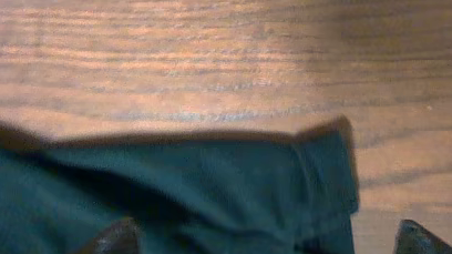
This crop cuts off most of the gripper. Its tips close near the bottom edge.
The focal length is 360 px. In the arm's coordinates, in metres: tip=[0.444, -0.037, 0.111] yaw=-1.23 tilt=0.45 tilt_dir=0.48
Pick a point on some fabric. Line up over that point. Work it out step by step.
Fabric: at (239, 205)
Where the gripper would land: (280, 177)
Offset right in the picture ≈ -0.024 m
Offset up in the picture ≈ -0.017 m
Picture right, in the arm's axes = (cos(yaw), sin(yaw)) = (cos(-1.23), sin(-1.23)) = (0.334, -0.942)
Picture up, in the arm's axes = (-sin(yaw), cos(yaw)) = (0.942, 0.334)
Move = offset right × picture right + offset up × picture up = -0.024 × (0.334, -0.942) + (-0.017) × (0.942, 0.334) = (-0.024, 0.017) m
Goal = tip + move = (0.444, -0.037) + (-0.024, 0.017) = (0.420, -0.020) m
Distance to move = √((-0.024)² + 0.017²) = 0.029 m
Lined up already (within 0.02 m)? 0.029 ≥ 0.02, so no
